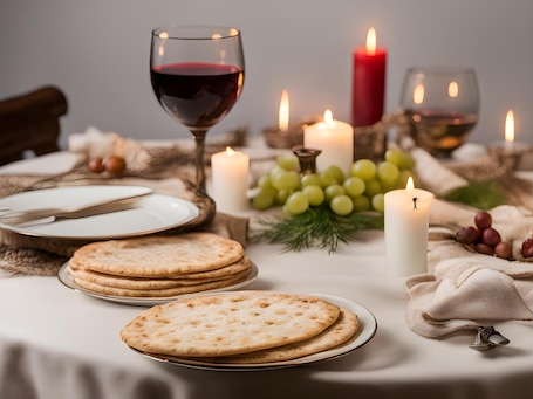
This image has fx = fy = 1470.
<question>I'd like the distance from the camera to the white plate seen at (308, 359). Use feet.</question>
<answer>4.0 ft.</answer>
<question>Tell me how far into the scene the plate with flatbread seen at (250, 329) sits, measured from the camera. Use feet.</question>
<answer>4.1 ft.</answer>
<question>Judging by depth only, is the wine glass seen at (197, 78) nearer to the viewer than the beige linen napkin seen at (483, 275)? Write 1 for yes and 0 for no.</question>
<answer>0</answer>
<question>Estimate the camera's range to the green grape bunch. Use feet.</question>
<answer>5.6 ft.</answer>
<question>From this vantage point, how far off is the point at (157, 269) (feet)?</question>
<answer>4.5 ft.</answer>
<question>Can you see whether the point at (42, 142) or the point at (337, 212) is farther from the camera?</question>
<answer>The point at (42, 142).</answer>
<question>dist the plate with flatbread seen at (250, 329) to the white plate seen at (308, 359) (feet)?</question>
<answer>0.2 ft.</answer>
